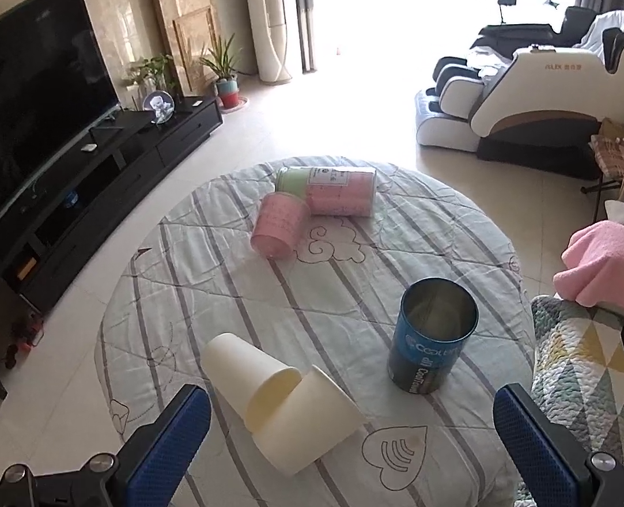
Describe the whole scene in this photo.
A round table with a striped, quilted cover stands in a bright living room, holding cream cups, pink items and an open dark blue can. Around it are a black TV cabinet with a large screen, potted plants, a massage chair and a seat with a patterned quilted cover. Two gripper fingers with blue pads reach in from the bottom corners.
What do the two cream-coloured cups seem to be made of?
They seem to be made of paper.
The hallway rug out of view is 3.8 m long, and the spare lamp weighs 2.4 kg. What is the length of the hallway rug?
3.8 m
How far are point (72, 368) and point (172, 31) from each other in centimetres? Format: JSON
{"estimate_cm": 195.0}
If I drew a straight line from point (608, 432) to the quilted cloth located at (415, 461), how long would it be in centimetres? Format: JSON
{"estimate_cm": 61.6}
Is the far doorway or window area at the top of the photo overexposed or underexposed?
Overexposed
